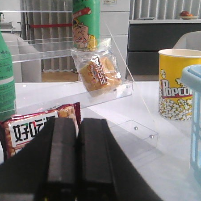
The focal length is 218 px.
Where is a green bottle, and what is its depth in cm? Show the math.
Location: (85, 15)
Edges: (72, 18), (99, 18)
Size in the image = 99 - 72 = 27 px
Physical size ≈ 6.4 cm
Distance = focal length * physical size / size in the image = 218 * 6.4 / 27 = 51.7 cm
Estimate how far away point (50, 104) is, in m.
0.385
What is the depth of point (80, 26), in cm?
49.6
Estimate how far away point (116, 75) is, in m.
0.492
